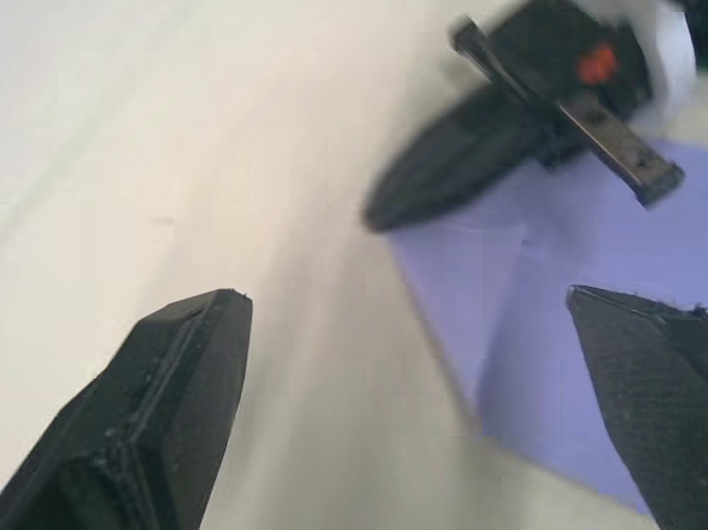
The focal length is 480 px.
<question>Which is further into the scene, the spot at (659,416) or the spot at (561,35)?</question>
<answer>The spot at (561,35) is further away.</answer>
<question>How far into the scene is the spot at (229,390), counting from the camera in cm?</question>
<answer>I'd say 8.6 cm.</answer>
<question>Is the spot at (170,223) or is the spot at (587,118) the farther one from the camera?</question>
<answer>The spot at (170,223) is the farther one.</answer>
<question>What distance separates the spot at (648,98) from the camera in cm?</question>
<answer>Looks like 16.0 cm.</answer>
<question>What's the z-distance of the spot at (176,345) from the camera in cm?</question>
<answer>Around 6.9 cm.</answer>
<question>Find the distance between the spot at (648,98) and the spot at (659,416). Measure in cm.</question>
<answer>~13.5 cm</answer>
